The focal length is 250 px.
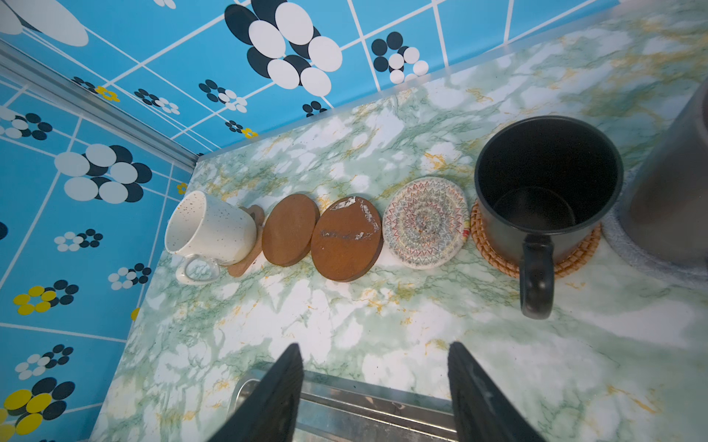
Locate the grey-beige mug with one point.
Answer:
(674,192)

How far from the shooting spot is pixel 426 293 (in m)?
0.266

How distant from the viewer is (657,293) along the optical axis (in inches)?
7.41

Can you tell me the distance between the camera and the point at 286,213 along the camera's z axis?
1.296 feet

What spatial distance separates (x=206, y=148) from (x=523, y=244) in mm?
757

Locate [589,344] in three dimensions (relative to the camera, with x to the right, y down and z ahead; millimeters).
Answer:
(169, 97, 195)

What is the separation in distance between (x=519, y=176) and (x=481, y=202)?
0.086 meters

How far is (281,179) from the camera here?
1.486 feet

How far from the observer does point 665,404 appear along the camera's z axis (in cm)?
16.8

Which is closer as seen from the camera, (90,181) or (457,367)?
(457,367)

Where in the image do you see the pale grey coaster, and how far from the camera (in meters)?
(628,249), 0.201 meters

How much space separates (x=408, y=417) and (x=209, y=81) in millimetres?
592

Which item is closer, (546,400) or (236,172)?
(546,400)

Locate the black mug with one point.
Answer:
(548, 183)

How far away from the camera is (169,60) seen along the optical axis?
0.441 meters

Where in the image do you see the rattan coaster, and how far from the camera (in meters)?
(574, 263), 0.214 meters

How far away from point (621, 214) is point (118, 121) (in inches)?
35.01

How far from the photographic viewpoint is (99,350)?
0.517 m

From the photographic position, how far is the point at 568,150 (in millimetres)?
181

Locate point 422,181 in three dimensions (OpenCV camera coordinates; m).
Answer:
(0.061, -0.039, 0.307)

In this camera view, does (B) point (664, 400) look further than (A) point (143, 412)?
No
